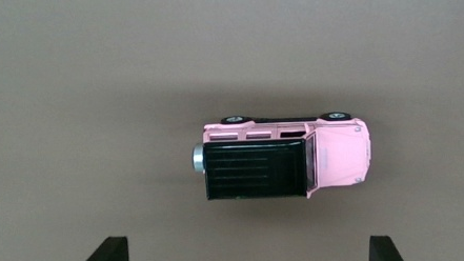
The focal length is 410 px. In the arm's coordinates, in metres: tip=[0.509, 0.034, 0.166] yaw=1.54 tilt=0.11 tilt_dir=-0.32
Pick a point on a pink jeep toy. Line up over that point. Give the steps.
Pink jeep toy: pixel (247, 157)
Spot straight below the gripper: (266, 144)
Error right in the picture ≈ -0.014 m
Error up in the picture ≈ -0.009 m
Picture right, in the arm's axes = (cos(yaw), sin(yaw)) = (cos(1.54), sin(1.54)) = (0.031, 1.000)
Picture up, in the arm's axes = (-sin(yaw), cos(yaw)) = (-1.000, 0.031)
Move = error right × picture right + error up × picture up = -0.014 × (0.031, 1.000) + (-0.009) × (-1.000, 0.031) = (0.009, -0.014) m
Target = tip + move = (0.509, 0.034) + (0.009, -0.014) = (0.518, 0.020) m
Distance to move = √(0.009² + (-0.014)²) = 0.017 m
Already lined up (within 0.02 m)? 0.017 < 0.02, so yes
